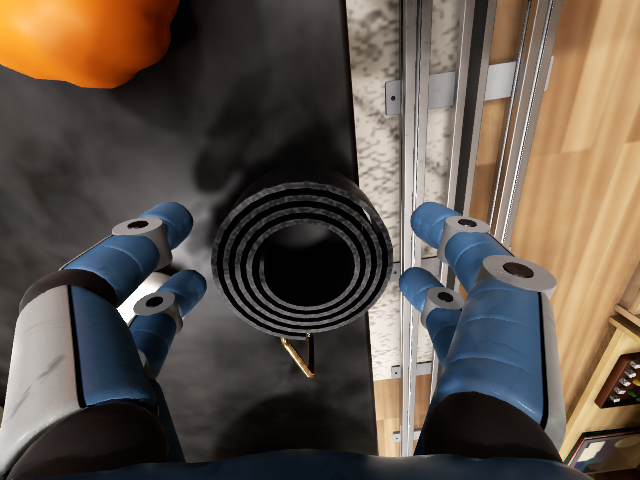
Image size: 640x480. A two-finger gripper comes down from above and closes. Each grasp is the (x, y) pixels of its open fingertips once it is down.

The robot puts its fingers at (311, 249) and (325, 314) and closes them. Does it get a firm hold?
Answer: Yes

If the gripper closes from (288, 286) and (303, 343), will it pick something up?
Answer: No

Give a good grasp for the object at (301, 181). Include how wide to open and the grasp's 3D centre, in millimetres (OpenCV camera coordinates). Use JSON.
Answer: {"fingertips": [[198, 208], [303, 242]], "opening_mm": 57, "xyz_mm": [-36, -8, 143]}

